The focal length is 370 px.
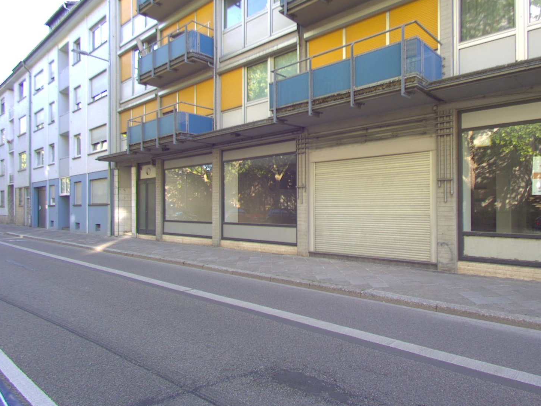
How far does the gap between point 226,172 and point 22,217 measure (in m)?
26.4

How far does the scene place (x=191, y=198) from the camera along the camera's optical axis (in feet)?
56.0

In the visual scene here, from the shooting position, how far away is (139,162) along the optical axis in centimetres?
1728

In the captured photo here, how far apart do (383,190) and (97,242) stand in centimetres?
1351

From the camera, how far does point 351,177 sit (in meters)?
9.47

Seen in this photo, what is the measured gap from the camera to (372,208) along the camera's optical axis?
908 centimetres

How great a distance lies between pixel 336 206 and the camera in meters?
9.83

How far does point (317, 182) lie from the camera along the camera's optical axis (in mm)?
10287

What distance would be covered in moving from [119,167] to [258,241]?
10.4 metres

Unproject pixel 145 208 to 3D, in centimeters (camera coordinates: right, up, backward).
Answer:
(-562, -25, -1709)

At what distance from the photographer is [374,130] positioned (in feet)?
29.5

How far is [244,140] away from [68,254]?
7.31 meters

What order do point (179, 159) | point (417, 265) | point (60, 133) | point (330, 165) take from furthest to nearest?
1. point (60, 133)
2. point (179, 159)
3. point (330, 165)
4. point (417, 265)

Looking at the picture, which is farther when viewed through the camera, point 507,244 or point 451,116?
point 451,116

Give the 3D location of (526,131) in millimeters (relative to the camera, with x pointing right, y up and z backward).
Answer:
(5399, 1471, -7558)

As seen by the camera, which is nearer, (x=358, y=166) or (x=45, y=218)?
(x=358, y=166)

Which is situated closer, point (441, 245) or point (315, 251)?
point (441, 245)

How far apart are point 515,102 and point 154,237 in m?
13.9

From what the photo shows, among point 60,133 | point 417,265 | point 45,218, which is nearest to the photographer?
point 417,265

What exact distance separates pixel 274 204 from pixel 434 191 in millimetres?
13333

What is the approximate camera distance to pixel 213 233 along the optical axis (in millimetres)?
13376

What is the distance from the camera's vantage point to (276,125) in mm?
10144

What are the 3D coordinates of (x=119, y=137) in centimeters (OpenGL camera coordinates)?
(-748, 319, -1898)
